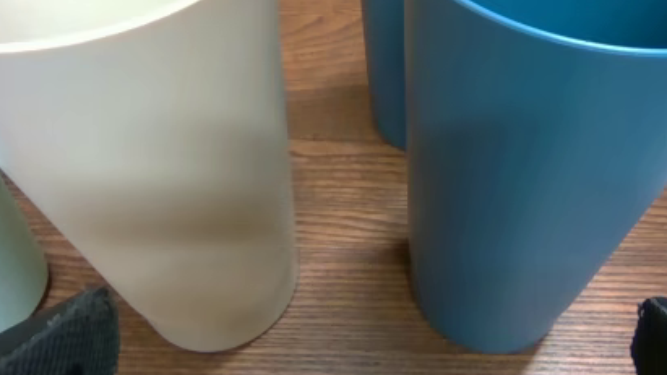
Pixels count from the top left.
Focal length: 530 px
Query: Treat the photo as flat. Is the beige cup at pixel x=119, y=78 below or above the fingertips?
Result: Above.
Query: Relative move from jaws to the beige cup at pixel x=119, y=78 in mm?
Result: 52 mm to the left / 35 mm up / 28 mm forward.
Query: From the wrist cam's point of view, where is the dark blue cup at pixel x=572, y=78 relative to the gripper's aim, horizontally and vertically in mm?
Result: 37 mm to the right / 37 mm up.
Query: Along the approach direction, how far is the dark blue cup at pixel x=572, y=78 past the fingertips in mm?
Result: 23 mm.
